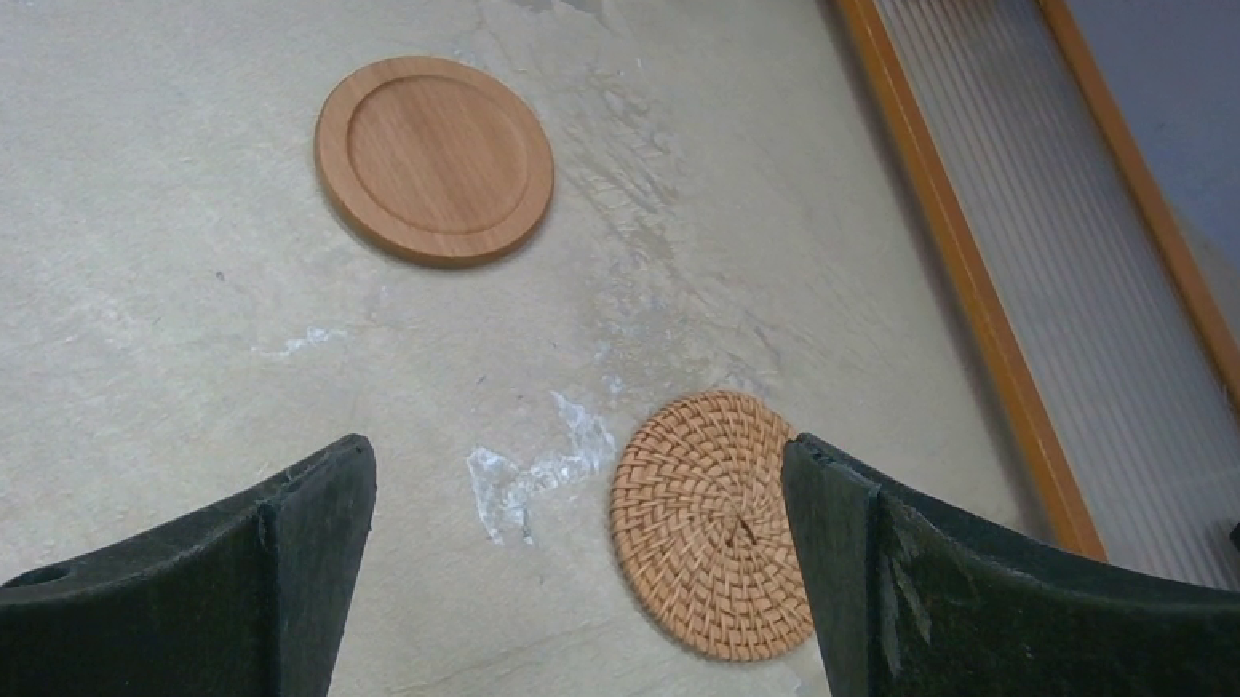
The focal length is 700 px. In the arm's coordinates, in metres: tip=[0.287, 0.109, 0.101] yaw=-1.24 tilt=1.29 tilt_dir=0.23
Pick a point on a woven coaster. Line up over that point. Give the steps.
Woven coaster: at (697, 497)
Where the gripper would land: (490, 520)
Gap right in the image ~ 0.076 m
Gap up in the image ~ 0.012 m
Image right, in the arm's axes = (cos(yaw), sin(yaw)) = (cos(-1.24), sin(-1.24)) = (0.325, -0.946)
Image up, in the arm's axes = (-sin(yaw), cos(yaw)) = (0.946, 0.325)
Move = gap right * image right + gap up * image up = 0.076 * (0.325, -0.946) + 0.012 * (0.946, 0.325) = (0.036, -0.068) m
Goal = tip + move = (0.287, 0.109) + (0.036, -0.068) = (0.323, 0.041) m
Distance to move = sqrt(0.036**2 + (-0.068)**2) = 0.077 m
Lined up before moving (within 0.02 m)? 0.077 >= 0.02, so no
